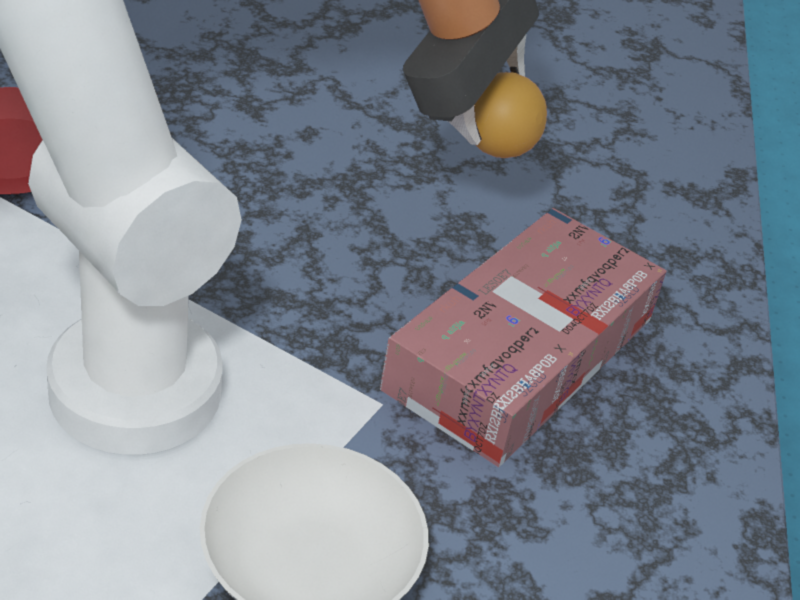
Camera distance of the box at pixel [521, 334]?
Approx. 97.9 cm
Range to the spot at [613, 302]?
Approx. 102.0 cm
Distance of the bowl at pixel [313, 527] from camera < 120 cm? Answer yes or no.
Yes
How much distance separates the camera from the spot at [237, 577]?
Approx. 84.0 cm
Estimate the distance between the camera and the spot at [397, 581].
Approx. 84.5 cm
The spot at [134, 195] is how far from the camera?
Approx. 78.7 cm
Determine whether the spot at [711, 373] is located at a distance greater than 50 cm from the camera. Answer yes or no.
Yes
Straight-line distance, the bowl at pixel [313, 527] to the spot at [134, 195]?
Approx. 25.5 cm
